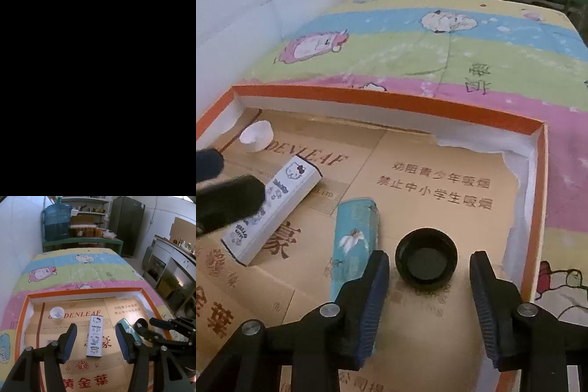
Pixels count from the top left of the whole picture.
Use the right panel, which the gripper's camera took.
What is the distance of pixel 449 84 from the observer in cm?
23.3

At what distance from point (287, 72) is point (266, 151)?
15.6 centimetres

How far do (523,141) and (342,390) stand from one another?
179 mm

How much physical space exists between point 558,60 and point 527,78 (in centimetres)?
7.8

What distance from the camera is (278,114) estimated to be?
242mm

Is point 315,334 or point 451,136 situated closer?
point 315,334

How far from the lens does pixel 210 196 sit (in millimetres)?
93

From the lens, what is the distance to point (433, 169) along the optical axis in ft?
0.571

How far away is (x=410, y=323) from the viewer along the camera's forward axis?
0.123m

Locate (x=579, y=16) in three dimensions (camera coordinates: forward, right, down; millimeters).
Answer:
(1194, 1212, -1225)

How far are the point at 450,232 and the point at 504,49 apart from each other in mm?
250

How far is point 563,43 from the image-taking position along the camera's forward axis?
27.8 cm

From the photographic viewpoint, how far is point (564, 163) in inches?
6.53

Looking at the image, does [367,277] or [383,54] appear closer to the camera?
[367,277]

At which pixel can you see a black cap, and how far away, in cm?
[426,255], 13.6 cm

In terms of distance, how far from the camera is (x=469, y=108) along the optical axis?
0.164 meters

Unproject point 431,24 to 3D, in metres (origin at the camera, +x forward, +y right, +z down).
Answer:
(0.334, 0.050, -0.247)

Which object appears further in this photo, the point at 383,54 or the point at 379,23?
the point at 379,23

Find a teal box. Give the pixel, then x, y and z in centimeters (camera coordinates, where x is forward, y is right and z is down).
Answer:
(355,238), at (13.8, -1.9, 2.2)
